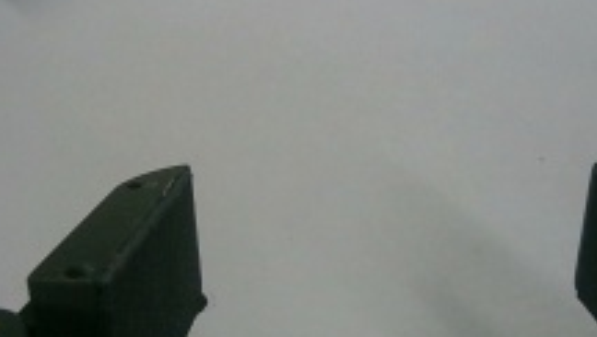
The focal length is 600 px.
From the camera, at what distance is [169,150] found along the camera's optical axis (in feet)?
0.758

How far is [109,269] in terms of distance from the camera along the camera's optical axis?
0.074 meters

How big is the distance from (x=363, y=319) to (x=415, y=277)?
0.060ft

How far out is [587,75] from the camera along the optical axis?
0.588 ft

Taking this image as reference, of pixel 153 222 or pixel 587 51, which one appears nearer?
pixel 153 222

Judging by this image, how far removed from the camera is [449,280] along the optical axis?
0.158 m

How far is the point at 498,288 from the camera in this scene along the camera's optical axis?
15.1cm

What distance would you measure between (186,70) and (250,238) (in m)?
0.094

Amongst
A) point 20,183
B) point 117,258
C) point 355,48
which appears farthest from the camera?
point 20,183

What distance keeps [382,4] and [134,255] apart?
17.9 centimetres

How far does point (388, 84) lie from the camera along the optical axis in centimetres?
20.8

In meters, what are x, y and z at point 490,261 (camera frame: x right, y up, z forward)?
(0.052, -0.025, 0.156)

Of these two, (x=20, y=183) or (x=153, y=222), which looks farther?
(x=20, y=183)

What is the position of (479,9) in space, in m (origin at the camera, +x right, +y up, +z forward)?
(0.064, 0.056, 0.213)

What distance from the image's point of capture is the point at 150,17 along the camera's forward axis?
0.948ft

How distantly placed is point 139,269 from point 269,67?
0.164 meters

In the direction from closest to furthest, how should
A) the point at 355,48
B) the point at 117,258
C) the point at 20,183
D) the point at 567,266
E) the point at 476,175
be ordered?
1. the point at 117,258
2. the point at 567,266
3. the point at 476,175
4. the point at 355,48
5. the point at 20,183

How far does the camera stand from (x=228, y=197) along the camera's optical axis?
0.206 metres

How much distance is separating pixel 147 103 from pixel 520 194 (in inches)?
6.10

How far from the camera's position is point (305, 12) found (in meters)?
0.249

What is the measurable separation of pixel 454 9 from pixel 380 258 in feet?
0.334

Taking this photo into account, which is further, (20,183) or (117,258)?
(20,183)

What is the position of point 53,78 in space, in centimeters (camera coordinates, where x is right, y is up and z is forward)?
(-11.2, 4.1, 29.0)
